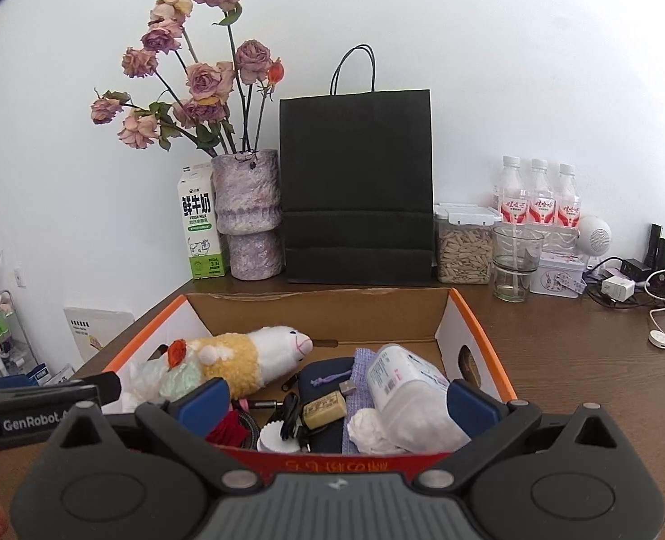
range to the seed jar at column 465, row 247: 52 centimetres.
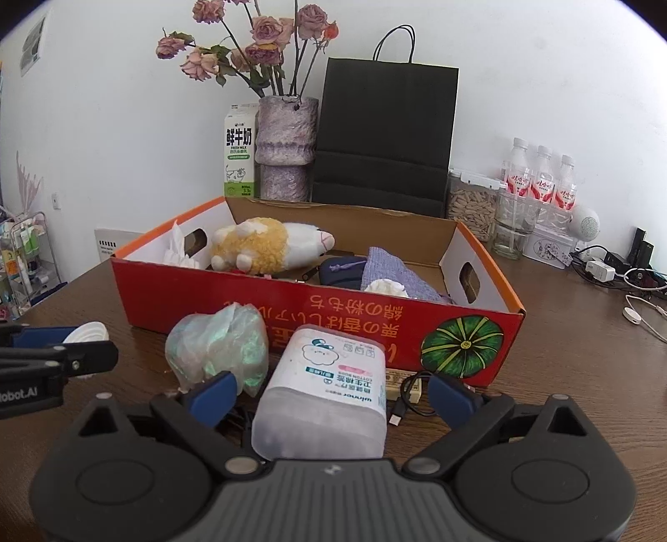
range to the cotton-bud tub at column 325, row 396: 15 centimetres.
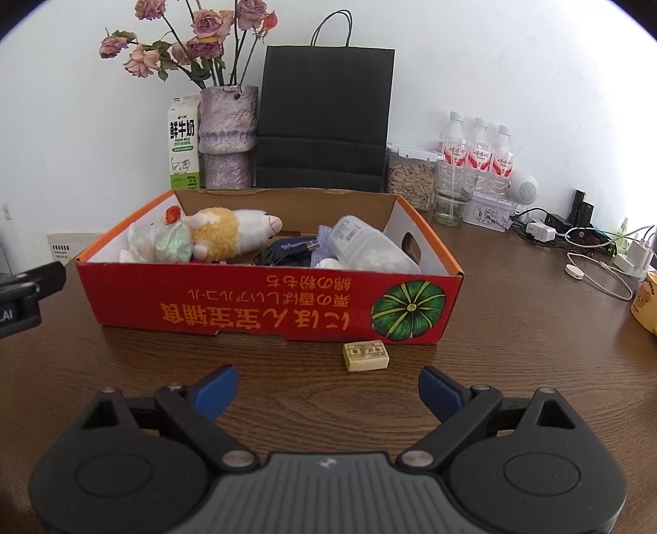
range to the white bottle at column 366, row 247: 24 centimetres.
